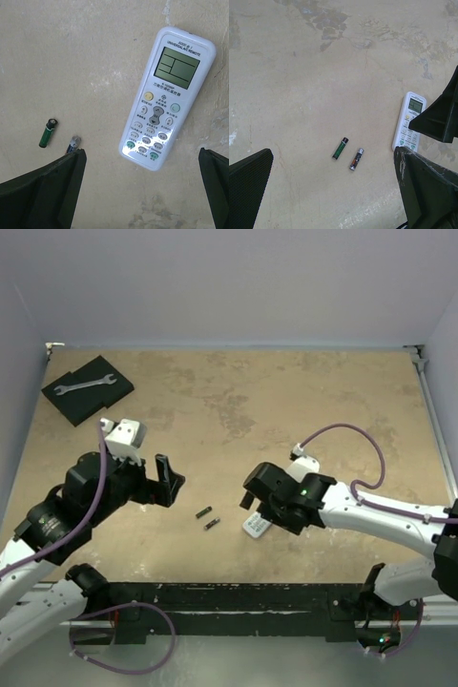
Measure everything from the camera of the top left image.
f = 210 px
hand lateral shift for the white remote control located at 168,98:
2 cm right
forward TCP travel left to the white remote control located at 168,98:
5 cm
